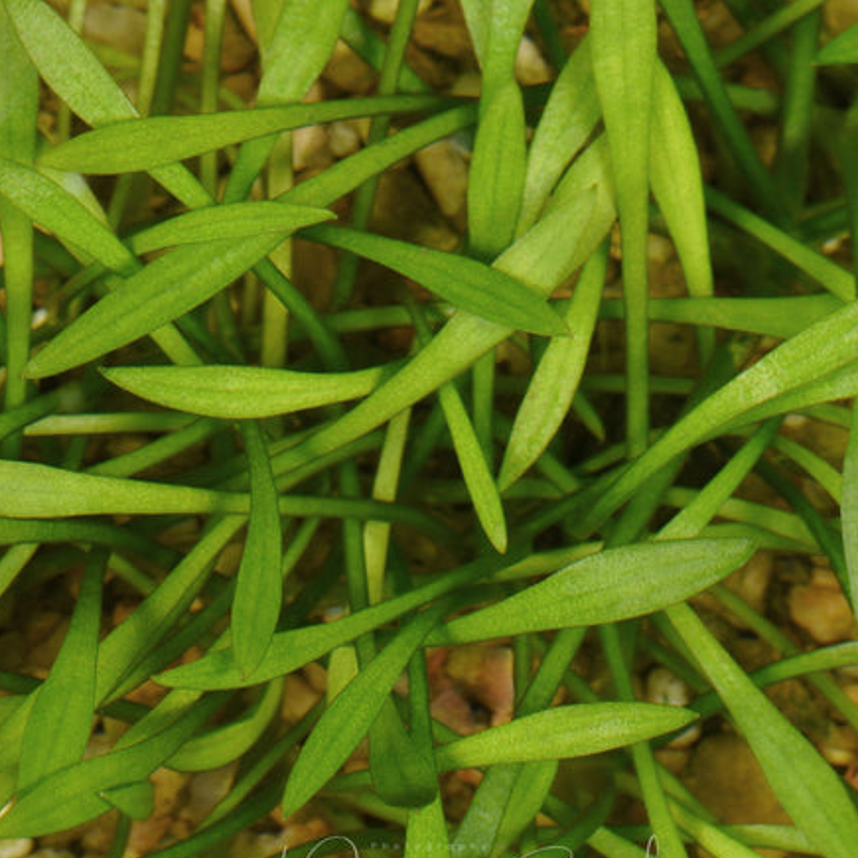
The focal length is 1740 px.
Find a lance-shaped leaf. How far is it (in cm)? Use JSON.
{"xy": [208, 133], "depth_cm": 10.1}
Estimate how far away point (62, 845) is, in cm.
12.9
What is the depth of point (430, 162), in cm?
13.7
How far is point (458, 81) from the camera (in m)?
0.139
